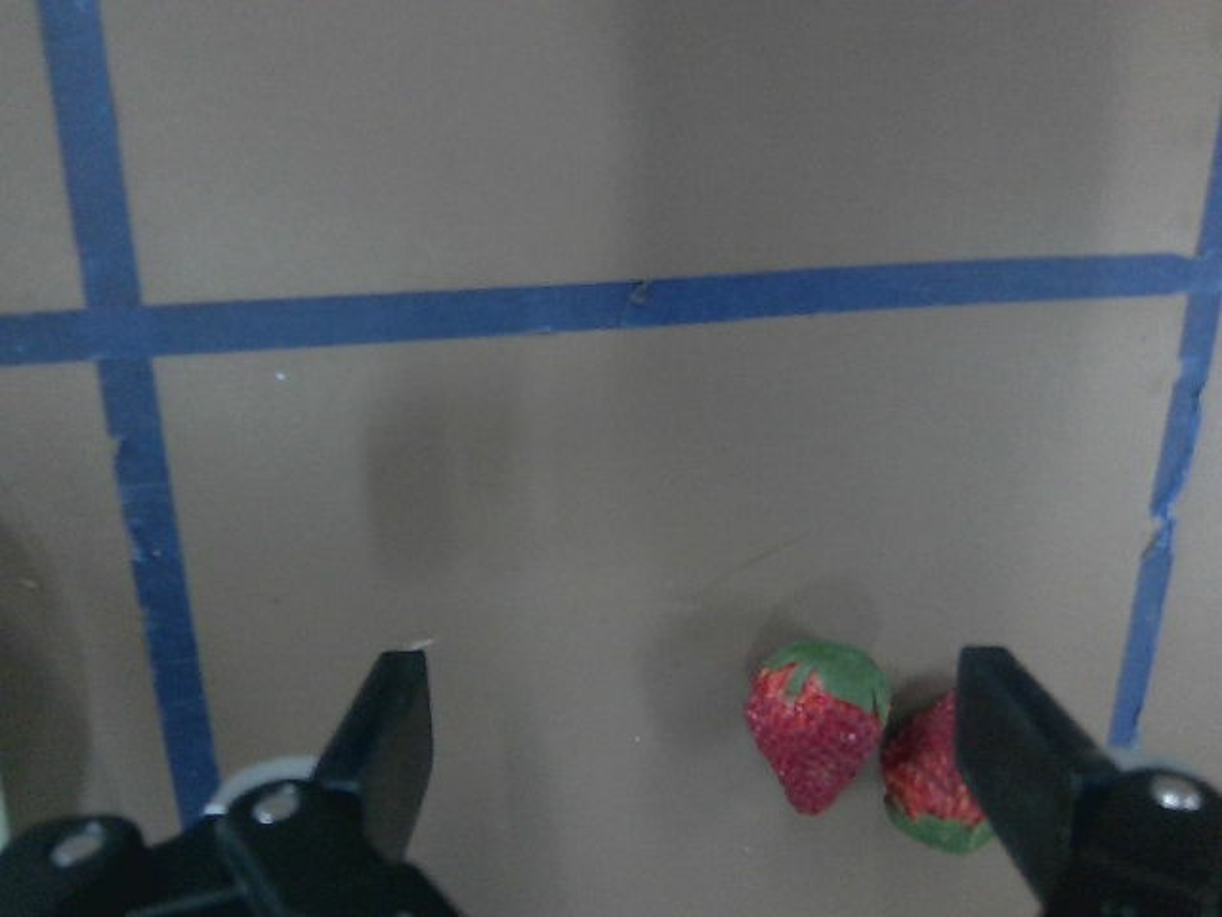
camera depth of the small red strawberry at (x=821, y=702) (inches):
7.7
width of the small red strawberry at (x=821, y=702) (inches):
1.3
